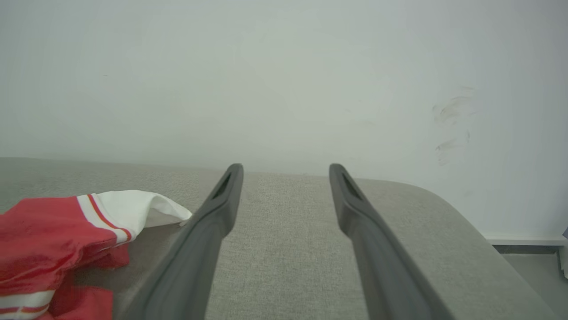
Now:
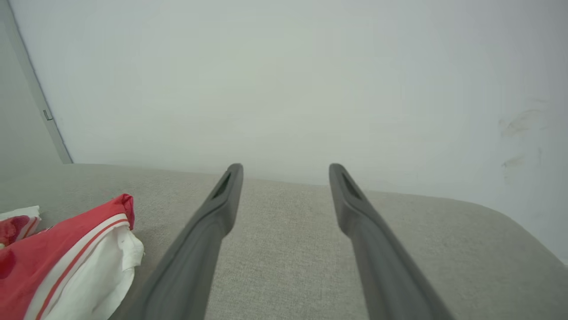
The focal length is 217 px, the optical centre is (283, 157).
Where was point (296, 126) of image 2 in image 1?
[242, 111]
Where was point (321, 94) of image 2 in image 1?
[265, 78]
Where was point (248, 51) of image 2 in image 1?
[185, 27]
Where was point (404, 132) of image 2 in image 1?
[348, 118]
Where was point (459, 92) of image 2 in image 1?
[397, 79]
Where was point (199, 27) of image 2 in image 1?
out of view
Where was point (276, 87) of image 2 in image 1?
[217, 69]
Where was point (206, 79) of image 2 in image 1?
[138, 58]
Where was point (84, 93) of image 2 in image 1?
out of view
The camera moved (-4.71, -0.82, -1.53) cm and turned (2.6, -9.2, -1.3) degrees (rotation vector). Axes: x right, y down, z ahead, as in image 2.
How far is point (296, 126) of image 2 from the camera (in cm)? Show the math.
In image 1: (242, 111)
Lens distortion: small
With the camera's turn undone = (242, 111) rotated by (-2.6, 9.2, 1.3) degrees = (278, 121)
Disparity in x = 278 - 296 = -18 px
Pixels from centre = 278 - 283 = -5 px
Depth = (focal length · move right - pixels from centre · move ahead) / disparity = (217 · (-4.71) - (-5) · (-1.53)) / (-18) = (-1022.07 - 7.65) / (-18) = -1029.72 / (-18) = 57.2 cm
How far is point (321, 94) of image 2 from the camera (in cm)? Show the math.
In image 1: (265, 78)
Lens distortion: small
With the camera's turn undone = (265, 78) rotated by (-2.6, 9.2, 1.3) degrees = (302, 89)
Disparity in x = 302 - 321 = -19 px
Pixels from centre = 302 - 283 = 19 px
Depth = (focal length · move right - pixels from centre · move ahead) / disparity = (217 · (-4.71) - 19 · (-1.53)) / (-19) = (-1022.07 - (-29.07)) / (-19) = -993 / (-19) = 52.3 cm
